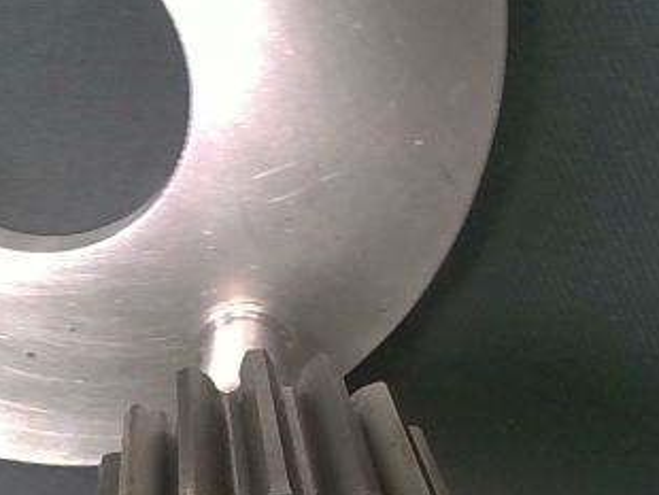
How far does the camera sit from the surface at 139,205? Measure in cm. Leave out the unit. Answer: 13.1
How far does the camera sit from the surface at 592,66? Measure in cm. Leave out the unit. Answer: 12.9
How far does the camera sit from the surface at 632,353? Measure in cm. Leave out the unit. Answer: 15.1
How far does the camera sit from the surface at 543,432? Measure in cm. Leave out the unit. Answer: 15.7
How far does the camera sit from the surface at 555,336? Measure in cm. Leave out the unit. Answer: 14.9
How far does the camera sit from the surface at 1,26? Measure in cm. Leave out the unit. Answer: 11.8
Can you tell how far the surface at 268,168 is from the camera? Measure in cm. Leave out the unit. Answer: 12.4
